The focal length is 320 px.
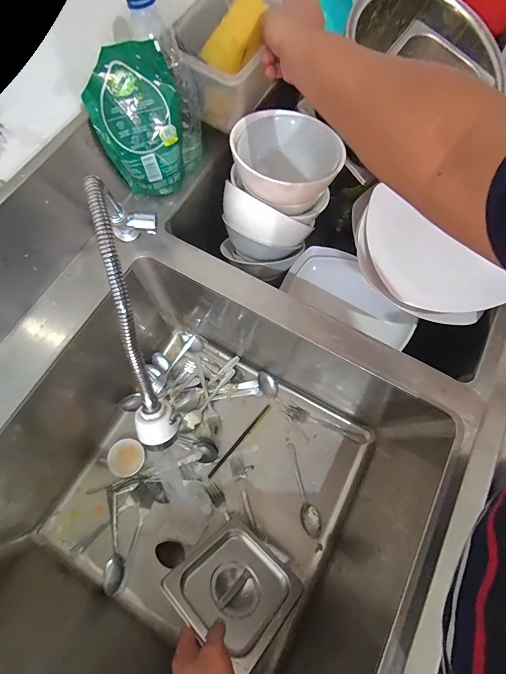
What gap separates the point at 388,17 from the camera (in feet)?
1.745

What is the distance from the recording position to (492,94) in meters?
0.248

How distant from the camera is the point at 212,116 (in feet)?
1.673

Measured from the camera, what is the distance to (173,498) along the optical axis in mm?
645

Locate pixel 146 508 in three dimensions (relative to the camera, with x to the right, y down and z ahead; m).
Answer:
(-0.210, 0.339, 0.639)

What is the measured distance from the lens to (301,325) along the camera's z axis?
45.3cm

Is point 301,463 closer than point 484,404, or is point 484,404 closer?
point 484,404

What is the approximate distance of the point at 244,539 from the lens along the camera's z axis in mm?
567

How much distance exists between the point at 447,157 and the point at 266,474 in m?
0.601

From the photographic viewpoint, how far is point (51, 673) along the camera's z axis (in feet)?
1.428

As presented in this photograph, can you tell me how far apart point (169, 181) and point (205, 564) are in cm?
60.5

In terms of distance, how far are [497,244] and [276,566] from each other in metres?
0.564

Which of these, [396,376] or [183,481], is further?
[183,481]

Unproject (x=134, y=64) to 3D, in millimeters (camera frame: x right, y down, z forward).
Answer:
(-143, -329, 392)

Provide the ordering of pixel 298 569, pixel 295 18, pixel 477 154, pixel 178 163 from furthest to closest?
pixel 298 569 > pixel 178 163 > pixel 295 18 > pixel 477 154

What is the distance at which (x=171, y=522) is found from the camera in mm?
632

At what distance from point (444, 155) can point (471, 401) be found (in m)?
0.304

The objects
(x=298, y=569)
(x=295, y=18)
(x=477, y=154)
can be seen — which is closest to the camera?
(x=477, y=154)

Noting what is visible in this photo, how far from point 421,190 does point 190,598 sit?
0.587 metres

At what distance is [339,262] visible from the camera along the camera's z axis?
57.7cm

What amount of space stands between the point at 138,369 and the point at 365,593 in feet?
1.888

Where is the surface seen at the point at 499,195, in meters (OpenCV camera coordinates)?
(0.176, -0.100, 0.230)

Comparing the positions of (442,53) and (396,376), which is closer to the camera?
(396,376)
